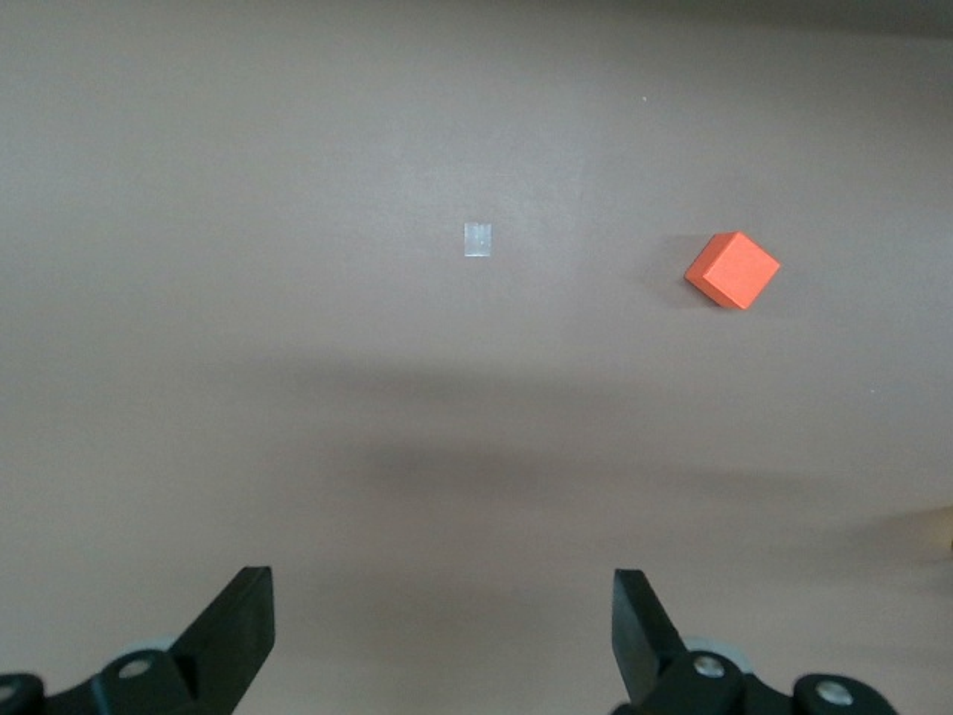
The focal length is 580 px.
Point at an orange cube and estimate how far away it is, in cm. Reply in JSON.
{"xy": [733, 268], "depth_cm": 49.5}
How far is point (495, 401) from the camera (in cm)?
55.9
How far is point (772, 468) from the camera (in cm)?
57.4
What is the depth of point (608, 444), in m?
0.568
